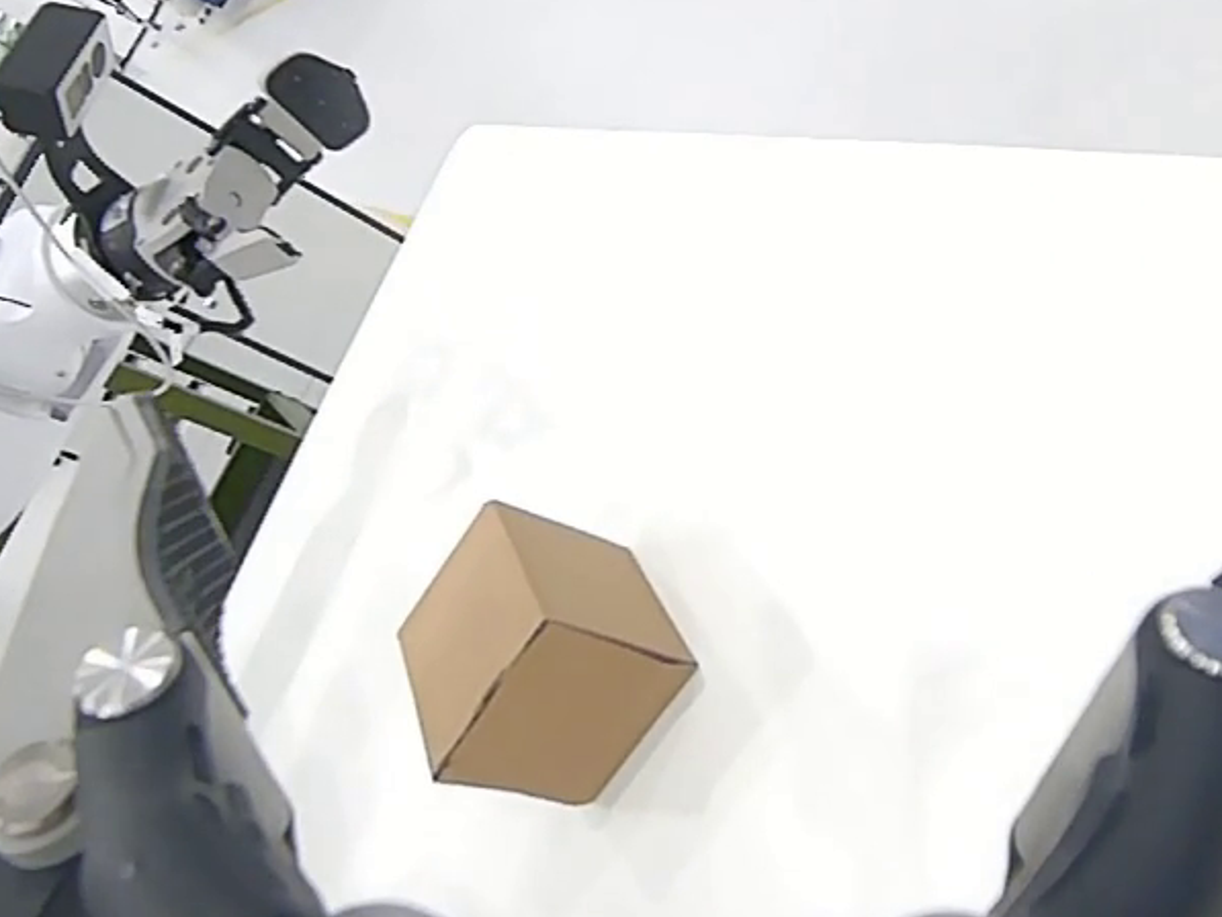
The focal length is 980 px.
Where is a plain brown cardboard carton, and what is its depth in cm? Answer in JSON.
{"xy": [539, 651], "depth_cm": 36.9}
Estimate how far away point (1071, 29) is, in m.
1.284
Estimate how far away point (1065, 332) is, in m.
0.347
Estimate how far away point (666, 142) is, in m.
0.613
